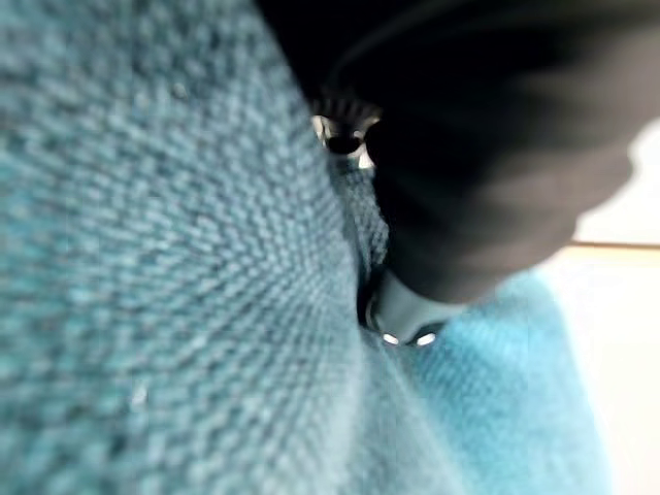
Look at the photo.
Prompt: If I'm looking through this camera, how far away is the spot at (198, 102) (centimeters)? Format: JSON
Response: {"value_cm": 4.8}

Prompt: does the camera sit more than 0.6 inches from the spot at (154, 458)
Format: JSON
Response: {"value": true}

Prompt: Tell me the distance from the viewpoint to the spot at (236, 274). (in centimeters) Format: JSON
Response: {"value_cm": 5.1}

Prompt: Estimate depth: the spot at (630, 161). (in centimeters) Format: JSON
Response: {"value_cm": 5.6}

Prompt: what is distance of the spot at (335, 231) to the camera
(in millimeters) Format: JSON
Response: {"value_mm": 71}

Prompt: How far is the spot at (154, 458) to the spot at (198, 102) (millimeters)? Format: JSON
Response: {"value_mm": 47}

